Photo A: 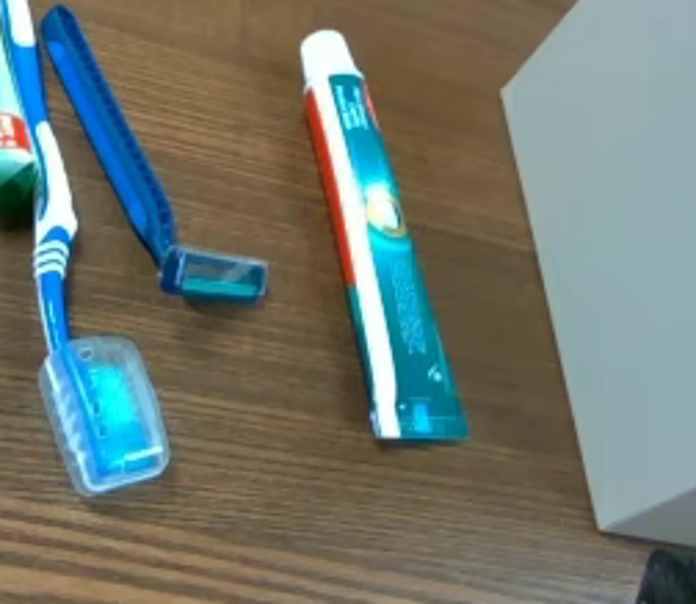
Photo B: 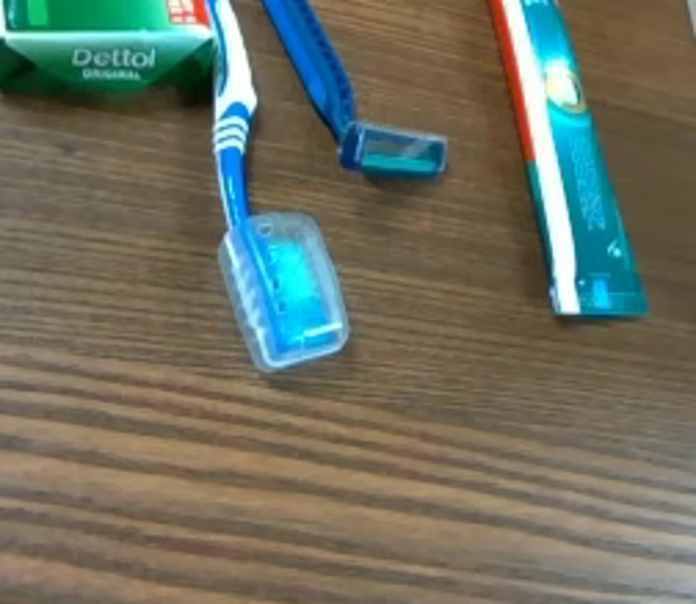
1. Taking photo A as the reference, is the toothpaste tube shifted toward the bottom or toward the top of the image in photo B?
toward the top
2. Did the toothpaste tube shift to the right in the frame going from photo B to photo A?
no
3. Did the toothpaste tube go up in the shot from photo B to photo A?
no
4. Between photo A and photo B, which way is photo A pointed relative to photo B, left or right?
right
